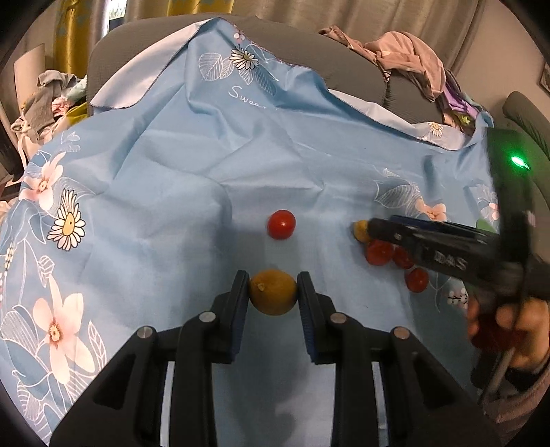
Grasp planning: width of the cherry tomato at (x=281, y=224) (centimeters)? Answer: 2.6 cm.
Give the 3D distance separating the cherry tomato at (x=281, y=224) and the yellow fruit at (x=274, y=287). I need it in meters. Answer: 0.092 m.
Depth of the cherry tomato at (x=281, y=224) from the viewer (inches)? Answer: 7.5 in.
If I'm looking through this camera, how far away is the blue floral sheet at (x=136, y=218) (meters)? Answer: 0.151 m.
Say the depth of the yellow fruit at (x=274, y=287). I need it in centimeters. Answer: 10.5 cm.
